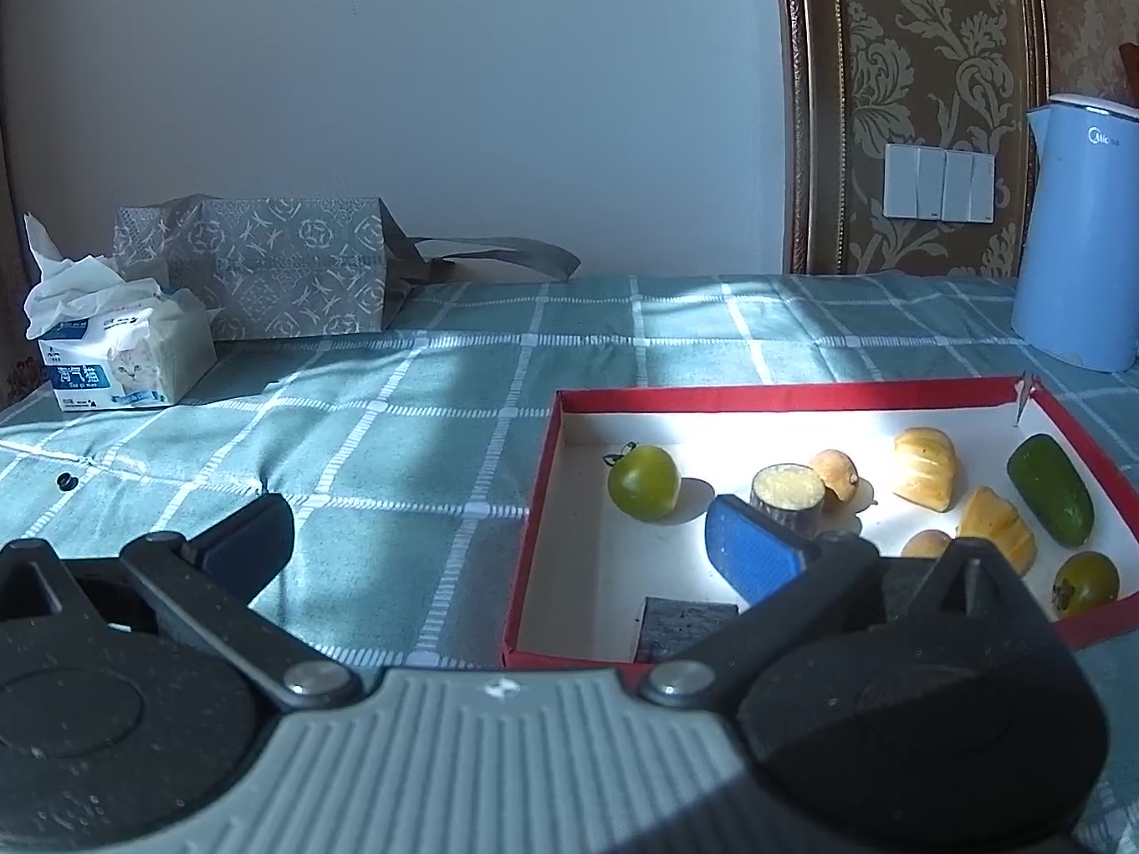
Prompt: What's the actual width across the green tomato near 643,478? No need to be exact. Say it as you would aloud.
Response: Three centimetres

Prompt: Please tell me the depth of the green tomato near 643,478 as seen from the camera. No need to be exact. Say it as you would aloud.
Response: Twenty-eight centimetres

